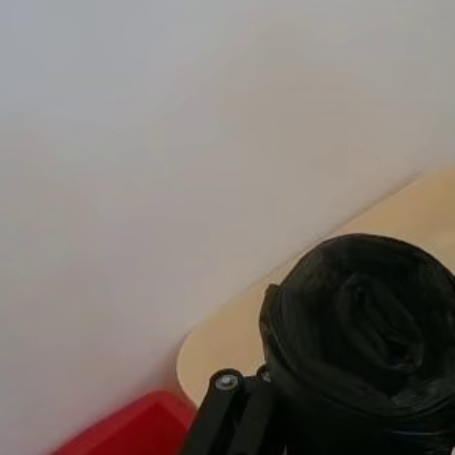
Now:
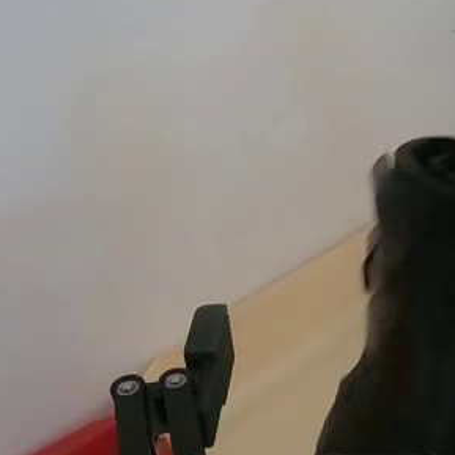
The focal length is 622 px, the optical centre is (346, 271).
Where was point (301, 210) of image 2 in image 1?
[328, 176]
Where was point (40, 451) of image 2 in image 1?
[81, 433]
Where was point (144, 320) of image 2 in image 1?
[175, 298]
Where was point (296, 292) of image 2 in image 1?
hidden
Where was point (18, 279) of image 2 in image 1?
[46, 265]
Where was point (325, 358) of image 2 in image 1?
hidden
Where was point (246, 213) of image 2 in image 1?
[272, 182]
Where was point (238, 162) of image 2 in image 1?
[261, 131]
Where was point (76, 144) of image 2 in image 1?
[94, 122]
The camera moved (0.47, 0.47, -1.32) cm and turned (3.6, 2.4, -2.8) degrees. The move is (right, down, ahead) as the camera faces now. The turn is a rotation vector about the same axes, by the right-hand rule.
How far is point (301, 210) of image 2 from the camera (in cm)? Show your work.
Same point in image 1: (328, 176)
Lens distortion: small
With the camera's turn undone = (328, 176) rotated by (-3.6, -2.4, 2.8) degrees = (306, 214)
Parallax in x = 306 - 301 = 5 px, too small to triangulate
Estimated depth ~ 50.0 cm
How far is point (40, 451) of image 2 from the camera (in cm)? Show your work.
Same point in image 1: (81, 433)
Lens distortion: small
With the camera's turn undone = (81, 433) rotated by (-3.6, -2.4, 2.8) degrees = (36, 465)
Parallax in y = 465 - 451 = 14 px
Pixels from centre = 465 - 271 = 194 px
Depth = (focal length * move down - pixels from centre * move ahead) / parallax = (622 * 0.47 - 194 * (-1.32)) / 14 = (292.34 - (-256.08)) / 14 = 548.42 / 14 = 39.2 cm
